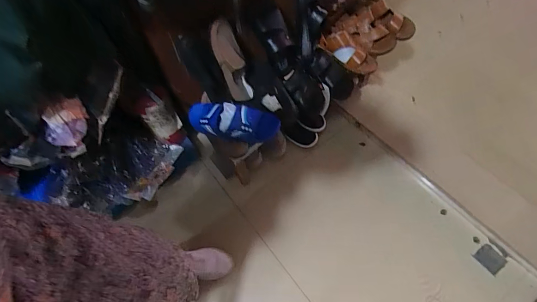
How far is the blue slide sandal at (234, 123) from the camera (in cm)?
102.4
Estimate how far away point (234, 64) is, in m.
0.947
